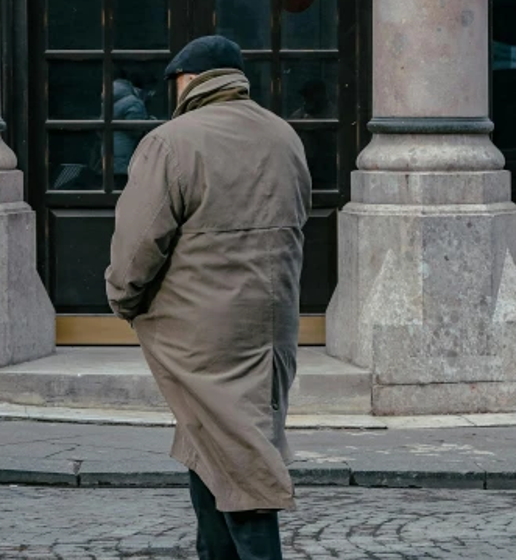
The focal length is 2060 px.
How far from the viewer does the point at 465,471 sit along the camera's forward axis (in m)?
9.81

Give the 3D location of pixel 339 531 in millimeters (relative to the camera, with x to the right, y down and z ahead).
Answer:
(334, 1034, 8501)

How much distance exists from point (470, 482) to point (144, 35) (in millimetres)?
4394

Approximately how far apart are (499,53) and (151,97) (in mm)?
2243

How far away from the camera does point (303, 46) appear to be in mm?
13031

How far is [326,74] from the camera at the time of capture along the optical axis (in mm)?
13065

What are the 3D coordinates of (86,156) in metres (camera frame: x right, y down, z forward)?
(-1.09, -0.78, 13.06)

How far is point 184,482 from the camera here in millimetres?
9652

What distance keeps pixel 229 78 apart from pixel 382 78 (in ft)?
18.2

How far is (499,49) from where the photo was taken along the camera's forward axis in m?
13.2

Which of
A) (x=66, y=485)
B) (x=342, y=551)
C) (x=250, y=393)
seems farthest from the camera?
(x=66, y=485)

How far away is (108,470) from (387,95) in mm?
3398

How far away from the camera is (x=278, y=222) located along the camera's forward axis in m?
6.57

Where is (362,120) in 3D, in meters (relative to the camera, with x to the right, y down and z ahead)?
(0.66, -1.00, 12.99)

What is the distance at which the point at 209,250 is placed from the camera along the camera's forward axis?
6.51 meters

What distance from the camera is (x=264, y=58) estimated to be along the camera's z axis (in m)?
13.0

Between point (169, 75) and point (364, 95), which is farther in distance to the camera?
point (364, 95)

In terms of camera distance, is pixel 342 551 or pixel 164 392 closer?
pixel 164 392

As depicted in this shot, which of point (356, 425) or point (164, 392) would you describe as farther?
point (356, 425)

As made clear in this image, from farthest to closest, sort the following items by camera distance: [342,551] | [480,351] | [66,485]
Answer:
[480,351], [66,485], [342,551]

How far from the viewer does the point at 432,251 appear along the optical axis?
11756 millimetres

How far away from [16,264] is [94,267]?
1.03 meters

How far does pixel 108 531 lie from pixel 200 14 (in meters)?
5.24
